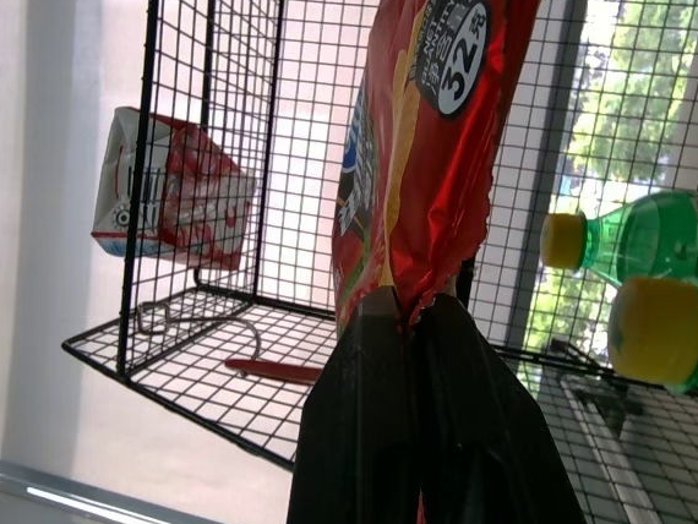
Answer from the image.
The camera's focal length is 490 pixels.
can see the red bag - YES.
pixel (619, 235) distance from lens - 24.9 centimeters.
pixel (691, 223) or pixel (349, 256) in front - Pixel (349, 256).
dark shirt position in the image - No dark shirt visible.
